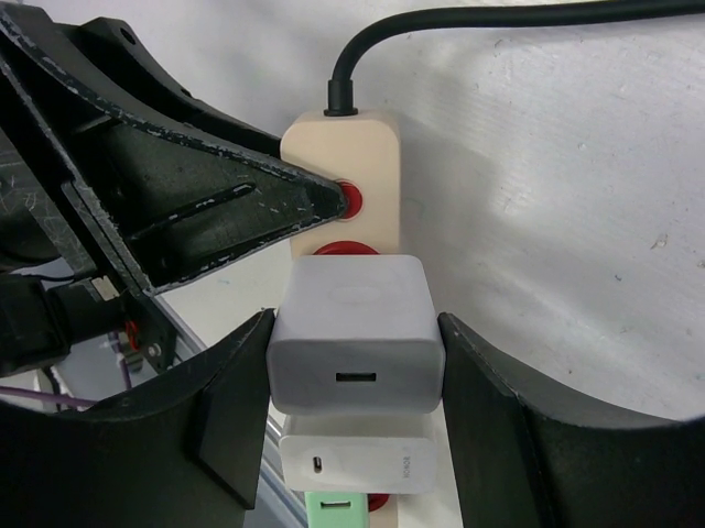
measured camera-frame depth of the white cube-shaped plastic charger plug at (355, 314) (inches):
5.5
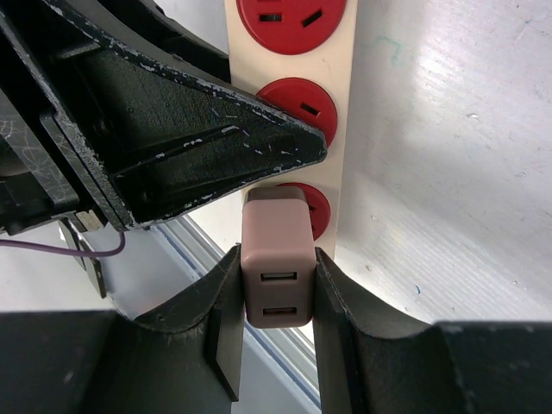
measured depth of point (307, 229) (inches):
5.0
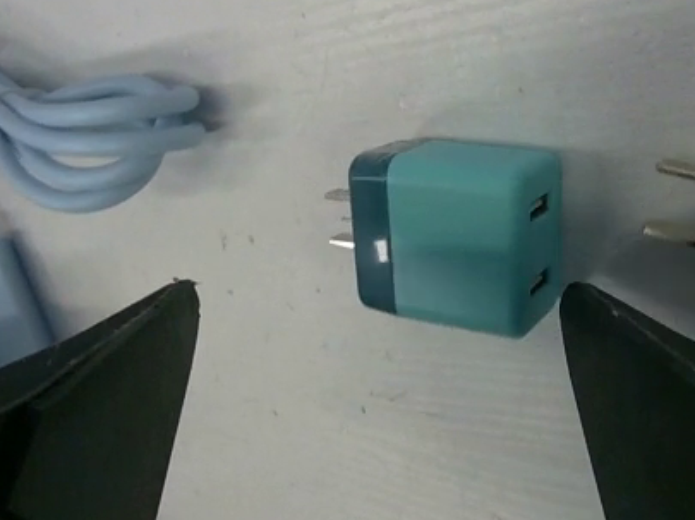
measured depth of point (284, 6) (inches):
7.8
